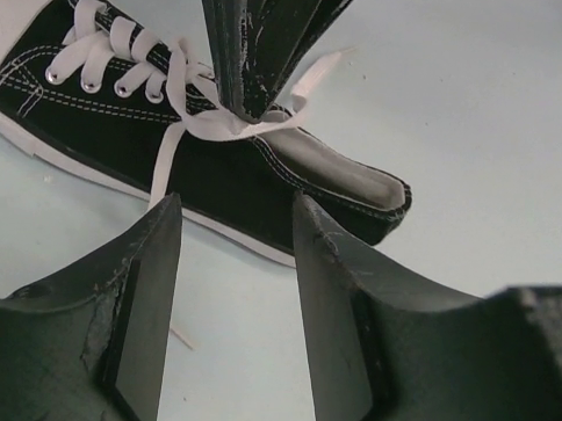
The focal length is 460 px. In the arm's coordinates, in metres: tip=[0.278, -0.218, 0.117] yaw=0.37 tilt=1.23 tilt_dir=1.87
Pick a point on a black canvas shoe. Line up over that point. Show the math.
Black canvas shoe: pixel (65, 75)
Where the gripper would land: (198, 253)
Error right in the picture ≈ -0.071 m
Error up in the picture ≈ 0.075 m
Picture right, in the arm's axes = (cos(yaw), sin(yaw)) = (cos(0.37), sin(0.37)) = (0.932, 0.362)
Picture up, in the arm's axes = (-sin(yaw), cos(yaw)) = (-0.362, 0.932)
Move = error right × picture right + error up × picture up = -0.071 × (0.932, 0.362) + 0.075 × (-0.362, 0.932) = (-0.093, 0.044) m
New position = tip + move = (0.278, -0.218) + (-0.093, 0.044) = (0.185, -0.174) m
Length of the move = √((-0.093)² + 0.044²) = 0.103 m
Lined up before moving (within 0.02 m)? 0.103 ≥ 0.02, so no
